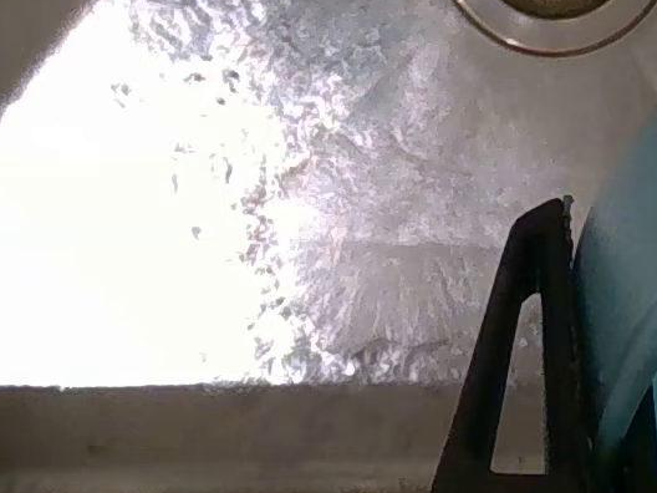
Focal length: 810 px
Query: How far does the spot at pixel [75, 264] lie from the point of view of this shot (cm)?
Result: 34.5 cm
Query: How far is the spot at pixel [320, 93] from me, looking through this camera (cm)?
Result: 33.7 cm
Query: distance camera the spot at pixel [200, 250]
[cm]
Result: 35.1 cm
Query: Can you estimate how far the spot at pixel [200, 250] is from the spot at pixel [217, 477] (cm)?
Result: 10.1 cm
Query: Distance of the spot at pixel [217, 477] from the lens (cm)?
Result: 37.0 cm
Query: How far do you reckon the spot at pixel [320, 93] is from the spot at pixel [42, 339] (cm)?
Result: 14.8 cm
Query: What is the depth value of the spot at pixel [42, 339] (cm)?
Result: 35.1 cm
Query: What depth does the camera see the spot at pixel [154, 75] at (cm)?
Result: 32.7 cm
